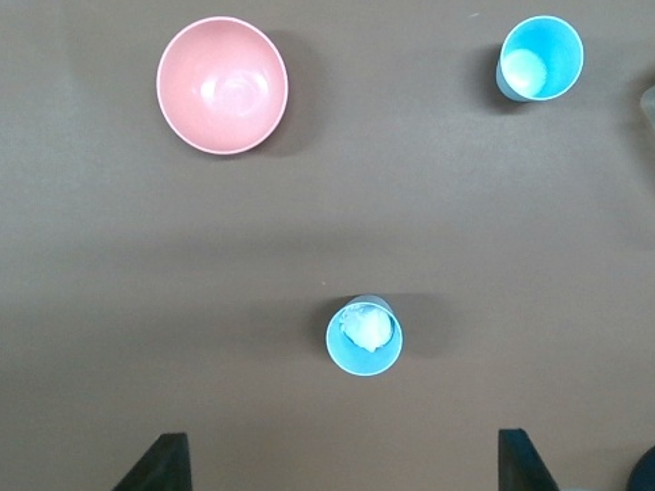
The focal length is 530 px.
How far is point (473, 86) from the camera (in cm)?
56.6
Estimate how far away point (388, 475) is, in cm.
62.6
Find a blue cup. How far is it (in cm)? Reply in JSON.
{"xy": [541, 61], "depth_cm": 55.1}
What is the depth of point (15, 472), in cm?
64.6
